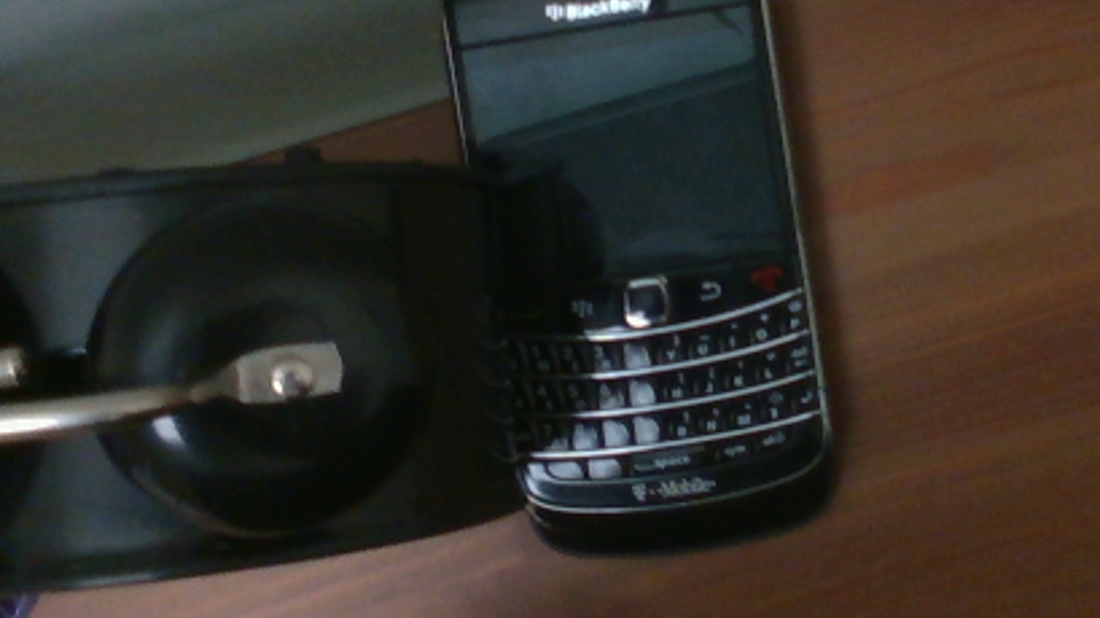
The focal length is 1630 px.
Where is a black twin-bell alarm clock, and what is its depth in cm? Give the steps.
Position in the image: (116, 377)
Endpoints: (124, 176), (166, 577)
Size in pixels = √((166 − 124)² + (577 − 176)²) = 403 px
Real size ≈ 5.0 cm
Distance from the camera = focal length × real size ÷ size in pixels = 1630 × 5.0 ÷ 403 = 20.2 cm
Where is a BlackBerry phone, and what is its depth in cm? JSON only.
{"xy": [614, 68], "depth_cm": 28.2}
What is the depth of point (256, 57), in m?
0.36
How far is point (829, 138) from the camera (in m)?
0.29
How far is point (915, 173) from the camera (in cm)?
29.1
